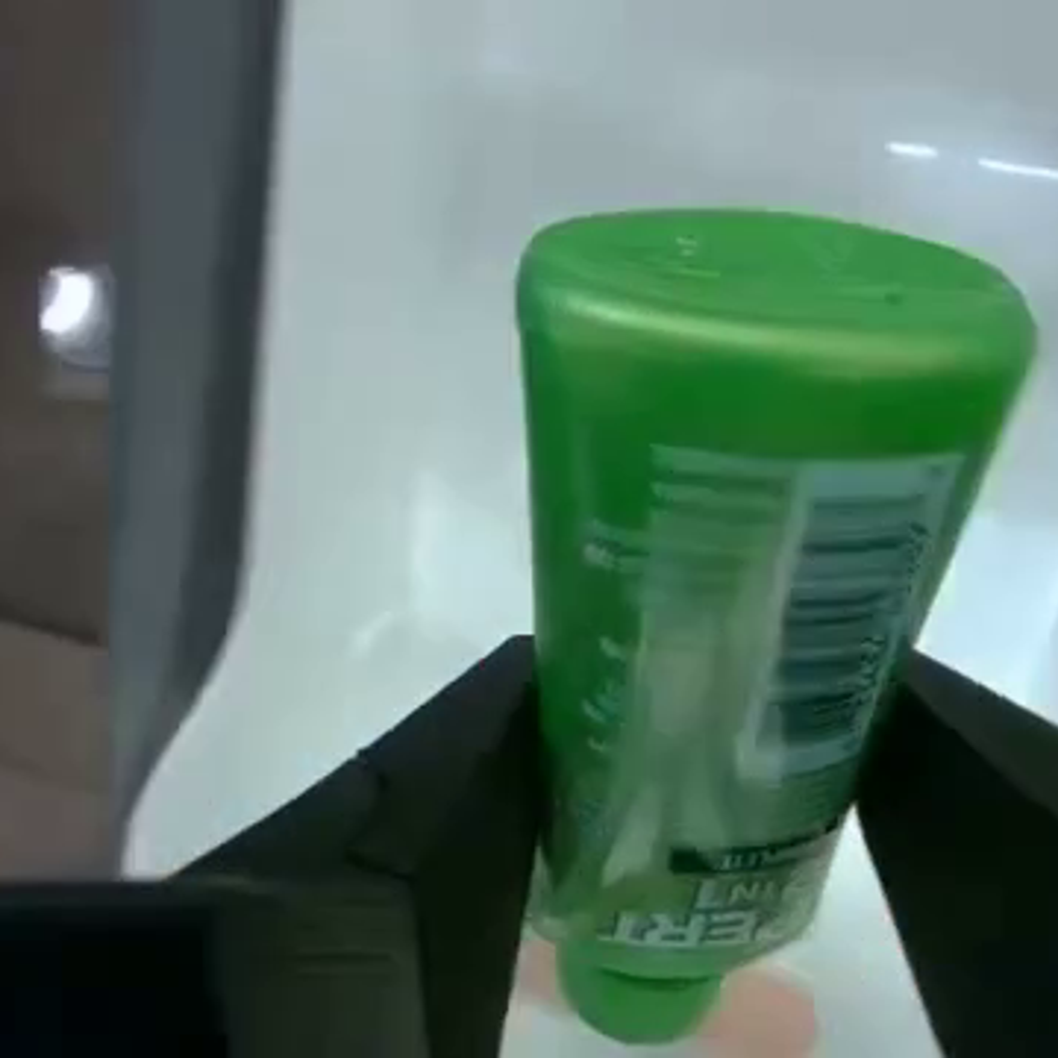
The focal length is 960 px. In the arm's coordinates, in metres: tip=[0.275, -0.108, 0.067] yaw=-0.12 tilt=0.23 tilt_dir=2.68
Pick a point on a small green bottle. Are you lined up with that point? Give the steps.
Small green bottle: pixel (759, 559)
Spot straight below the gripper: (714, 688)
Gap right in the picture ≈ 0.007 m
Gap up in the picture ≈ 0.028 m
Picture right, in the arm's axes = (cos(yaw), sin(yaw)) = (cos(-0.12), sin(-0.12)) = (0.993, -0.120)
Picture up, in the arm's axes = (-sin(yaw), cos(yaw)) = (0.120, 0.993)
Move = gap right · picture right + gap up · picture up = 0.007 · (0.993, -0.120) + 0.028 · (0.120, 0.993) = (0.010, 0.027) m
New position = tip + move = (0.275, -0.108) + (0.010, 0.027) = (0.285, -0.081) m
Distance to move = √(0.010² + 0.027²) = 0.029 m
Lined up (within 0.02 m)? 0.029 ≥ 0.02, so no
